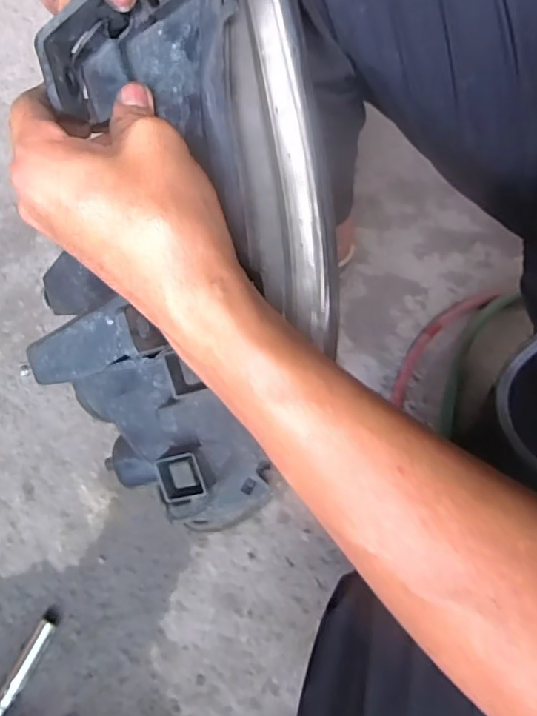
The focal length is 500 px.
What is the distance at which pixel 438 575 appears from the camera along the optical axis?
0.194m

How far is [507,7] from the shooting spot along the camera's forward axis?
0.283 m

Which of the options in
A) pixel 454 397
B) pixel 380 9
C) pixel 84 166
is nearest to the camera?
pixel 84 166

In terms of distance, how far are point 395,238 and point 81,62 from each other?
0.542 metres

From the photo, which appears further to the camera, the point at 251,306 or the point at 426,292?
the point at 426,292

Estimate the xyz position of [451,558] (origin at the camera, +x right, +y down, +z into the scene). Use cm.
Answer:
(5.6, 6.0, 19.4)

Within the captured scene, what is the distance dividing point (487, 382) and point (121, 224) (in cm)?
54.8

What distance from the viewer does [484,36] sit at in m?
0.292

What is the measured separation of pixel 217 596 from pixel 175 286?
1.360ft

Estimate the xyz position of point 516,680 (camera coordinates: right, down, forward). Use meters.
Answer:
(0.071, 0.092, 0.193)

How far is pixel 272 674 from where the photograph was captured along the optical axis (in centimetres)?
52.0

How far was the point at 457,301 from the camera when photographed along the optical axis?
2.206 feet

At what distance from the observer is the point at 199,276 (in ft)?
0.625

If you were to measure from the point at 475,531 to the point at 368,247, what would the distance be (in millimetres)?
536

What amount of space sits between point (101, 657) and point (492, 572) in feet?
1.400

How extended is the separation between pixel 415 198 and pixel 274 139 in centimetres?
53.5

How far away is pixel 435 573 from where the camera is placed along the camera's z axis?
19.5 cm

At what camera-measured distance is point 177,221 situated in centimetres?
18.7

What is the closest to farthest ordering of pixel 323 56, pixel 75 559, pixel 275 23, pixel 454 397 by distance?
pixel 275 23 → pixel 323 56 → pixel 75 559 → pixel 454 397

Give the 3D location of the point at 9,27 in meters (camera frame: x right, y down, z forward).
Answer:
(-0.441, -0.568, 0.694)

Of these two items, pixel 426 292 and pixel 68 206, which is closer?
pixel 68 206

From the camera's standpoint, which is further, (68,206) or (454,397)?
(454,397)

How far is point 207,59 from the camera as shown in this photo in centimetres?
20.9
